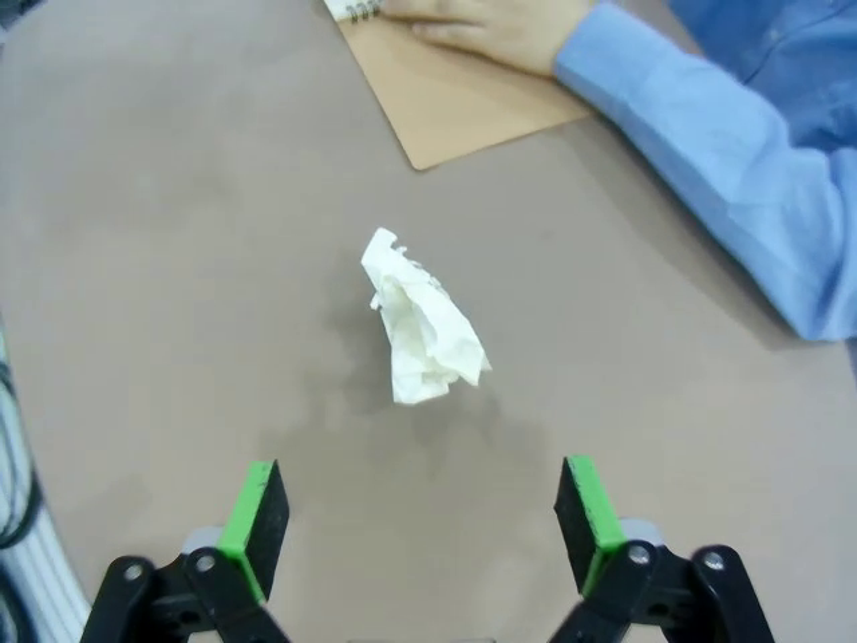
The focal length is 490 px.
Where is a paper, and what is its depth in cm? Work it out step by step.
Location: (435, 347)
Edge pixels: (400, 248), (444, 393)
Span in pixels = sqrt((444 - 400)**2 + (393 - 248)**2) = 152 px
Real span ~ 8.1 cm
Distance from the camera = focal length * real span / span in pixels = 490 * 8.1 / 152 = 26.1 cm
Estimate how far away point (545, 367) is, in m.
0.274
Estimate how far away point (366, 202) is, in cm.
28.1
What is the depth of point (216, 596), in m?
0.080
